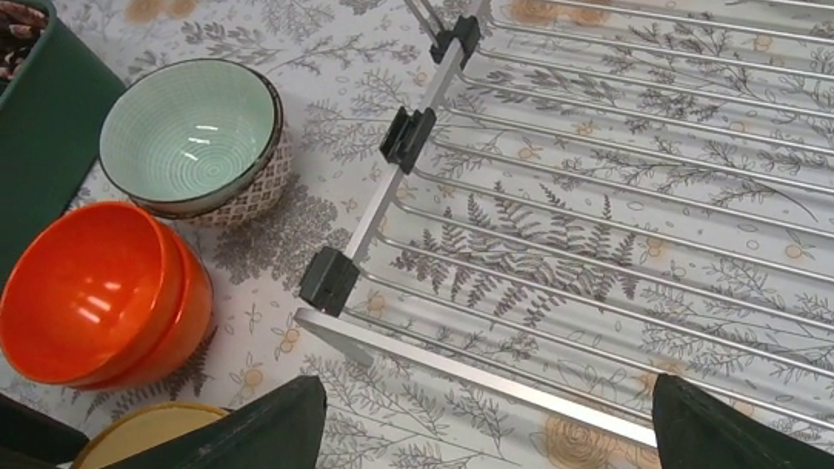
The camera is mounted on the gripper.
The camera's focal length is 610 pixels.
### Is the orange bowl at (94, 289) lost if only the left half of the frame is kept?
no

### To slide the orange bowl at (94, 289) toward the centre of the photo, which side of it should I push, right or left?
left

